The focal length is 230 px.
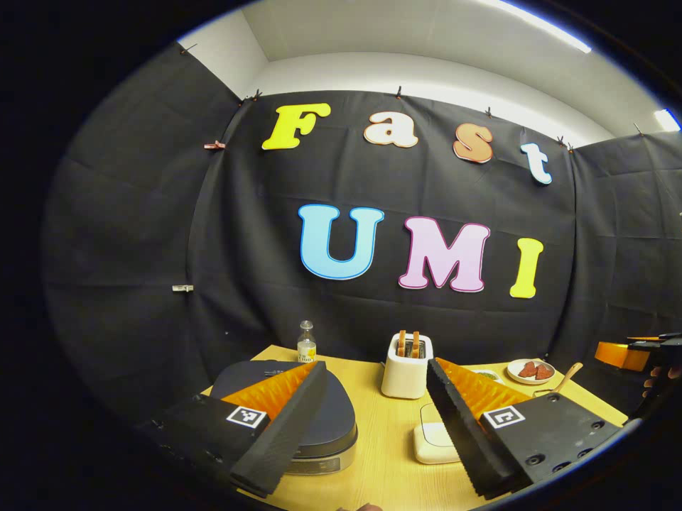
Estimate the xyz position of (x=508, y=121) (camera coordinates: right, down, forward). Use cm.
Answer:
(77.7, -77.7, 69.8)

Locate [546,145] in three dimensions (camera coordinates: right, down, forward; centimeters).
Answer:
(98.5, -66.0, 64.3)

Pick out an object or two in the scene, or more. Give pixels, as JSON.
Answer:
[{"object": "rice cooker", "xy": [328, 419]}]

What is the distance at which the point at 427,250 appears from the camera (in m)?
0.82

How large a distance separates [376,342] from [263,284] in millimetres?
517

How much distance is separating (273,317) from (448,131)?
117.8 cm

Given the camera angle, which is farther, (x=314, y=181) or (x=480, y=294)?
(x=314, y=181)

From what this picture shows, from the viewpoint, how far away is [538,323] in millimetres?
639

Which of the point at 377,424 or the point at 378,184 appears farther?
the point at 378,184

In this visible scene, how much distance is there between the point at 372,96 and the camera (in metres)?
0.87

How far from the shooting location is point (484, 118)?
2.437ft

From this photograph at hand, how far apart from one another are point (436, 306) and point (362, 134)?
88.9cm

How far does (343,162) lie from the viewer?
0.89m

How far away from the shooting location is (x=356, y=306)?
0.84m

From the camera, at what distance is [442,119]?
2.620 ft

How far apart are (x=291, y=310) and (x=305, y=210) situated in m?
0.45

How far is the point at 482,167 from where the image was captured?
0.77 m
